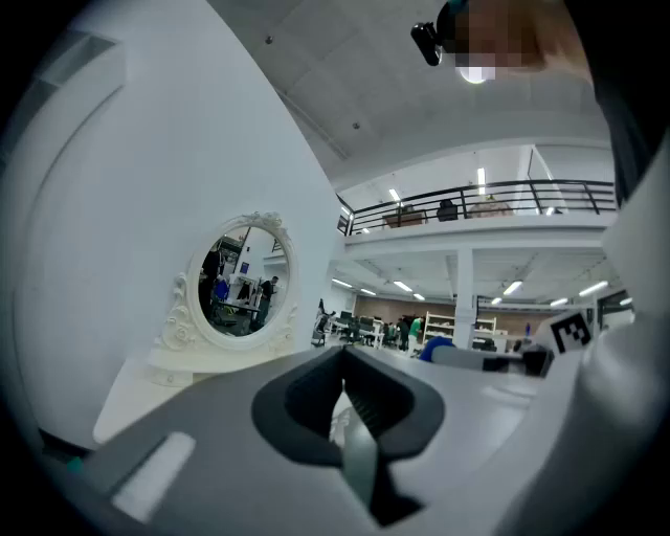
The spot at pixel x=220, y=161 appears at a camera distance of 60.0 cm.
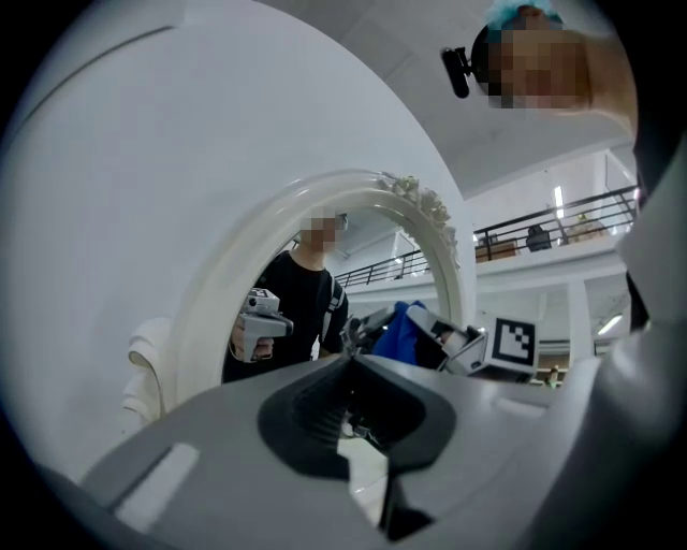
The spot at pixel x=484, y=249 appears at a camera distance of 245.8 cm.
